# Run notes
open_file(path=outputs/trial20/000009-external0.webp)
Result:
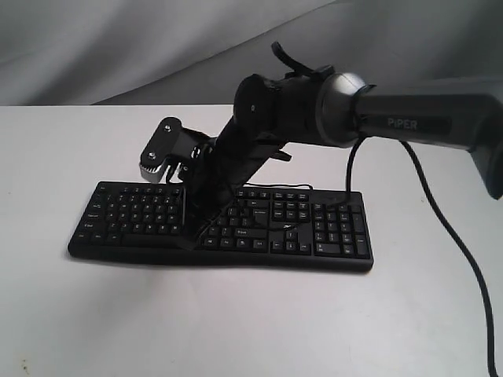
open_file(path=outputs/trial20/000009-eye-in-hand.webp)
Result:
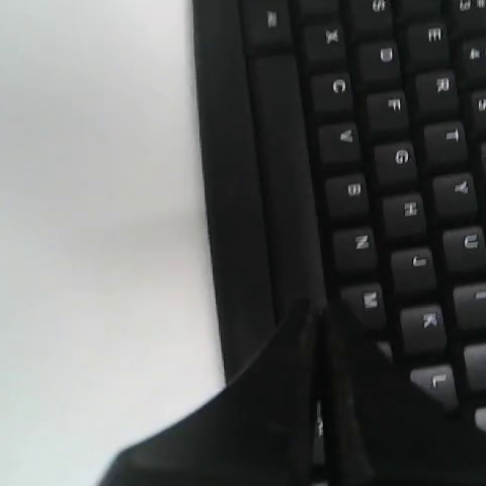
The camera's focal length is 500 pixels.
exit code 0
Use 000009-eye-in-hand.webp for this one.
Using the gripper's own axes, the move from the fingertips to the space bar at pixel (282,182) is 0.5 in left, 1.0 in up and 2.7 in forward.
